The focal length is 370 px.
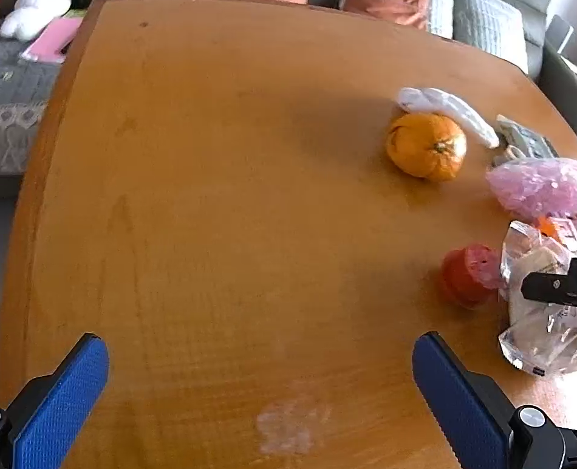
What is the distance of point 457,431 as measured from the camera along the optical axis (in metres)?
0.079

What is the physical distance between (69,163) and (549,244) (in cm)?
33.2

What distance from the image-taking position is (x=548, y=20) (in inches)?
55.84

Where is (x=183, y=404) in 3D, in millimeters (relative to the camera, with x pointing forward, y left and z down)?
(165, 50, 83)

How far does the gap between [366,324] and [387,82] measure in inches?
11.31

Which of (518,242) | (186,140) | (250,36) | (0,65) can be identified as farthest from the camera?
(0,65)

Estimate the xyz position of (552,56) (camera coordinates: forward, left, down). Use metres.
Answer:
(1.292, -1.249, -0.832)

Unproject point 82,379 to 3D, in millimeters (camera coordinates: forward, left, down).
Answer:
(88, 57, 41)

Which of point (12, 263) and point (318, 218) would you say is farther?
point (318, 218)

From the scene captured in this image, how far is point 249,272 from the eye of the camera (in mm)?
216

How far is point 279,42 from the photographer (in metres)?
0.376

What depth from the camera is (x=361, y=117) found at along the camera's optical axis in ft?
1.096

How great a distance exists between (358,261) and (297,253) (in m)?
0.041

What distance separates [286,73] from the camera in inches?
13.54

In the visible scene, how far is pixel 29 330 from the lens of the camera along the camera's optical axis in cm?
16.0

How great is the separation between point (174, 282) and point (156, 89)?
17.9 centimetres

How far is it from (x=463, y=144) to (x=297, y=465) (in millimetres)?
260

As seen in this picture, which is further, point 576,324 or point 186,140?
point 186,140

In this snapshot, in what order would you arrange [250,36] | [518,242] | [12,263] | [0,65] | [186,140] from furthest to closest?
[0,65]
[250,36]
[186,140]
[518,242]
[12,263]

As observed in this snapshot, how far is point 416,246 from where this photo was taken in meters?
0.263

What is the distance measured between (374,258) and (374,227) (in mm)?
26

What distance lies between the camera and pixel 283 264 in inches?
8.87

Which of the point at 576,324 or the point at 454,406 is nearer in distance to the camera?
the point at 454,406
